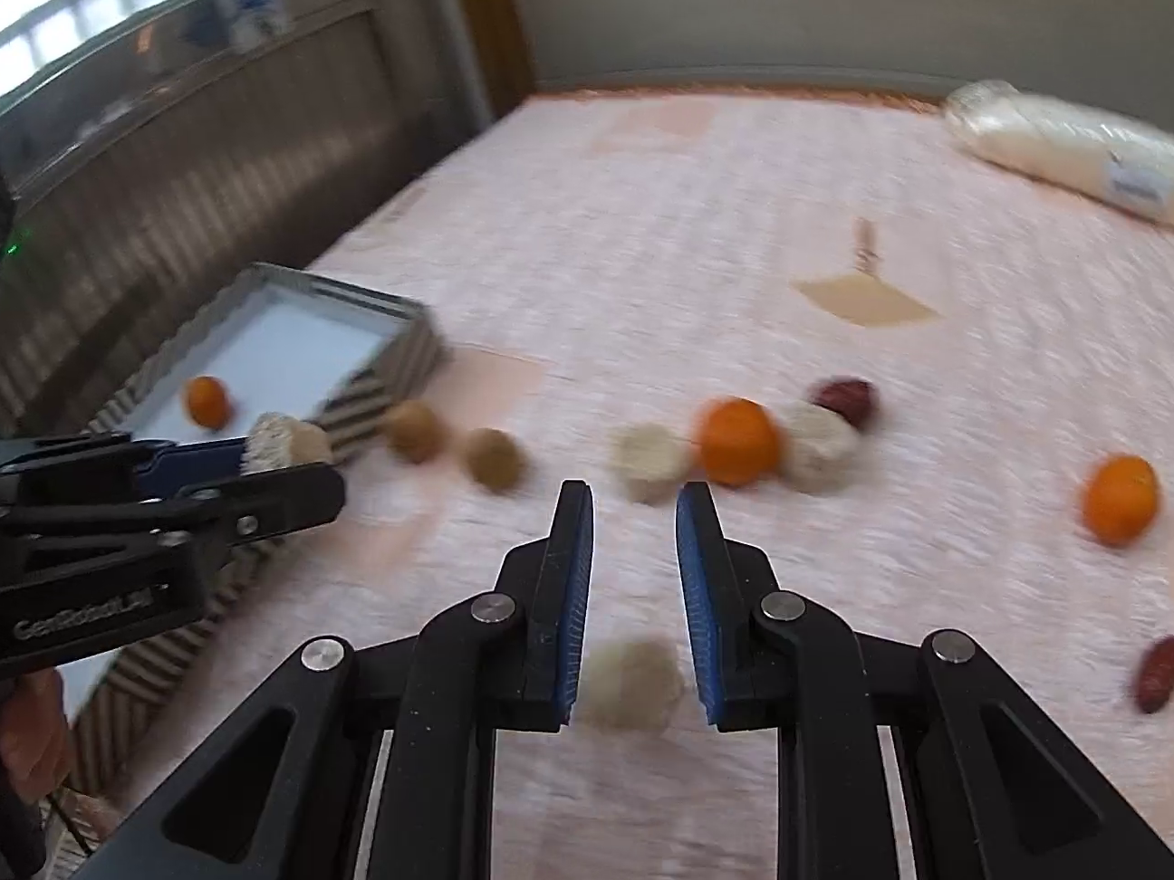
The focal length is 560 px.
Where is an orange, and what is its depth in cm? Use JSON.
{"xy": [736, 436], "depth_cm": 19.6}
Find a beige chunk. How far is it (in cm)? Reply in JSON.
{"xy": [630, 686], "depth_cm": 15.6}
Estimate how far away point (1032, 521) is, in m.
0.16
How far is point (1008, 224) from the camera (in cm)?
30.0
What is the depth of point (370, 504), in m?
0.23
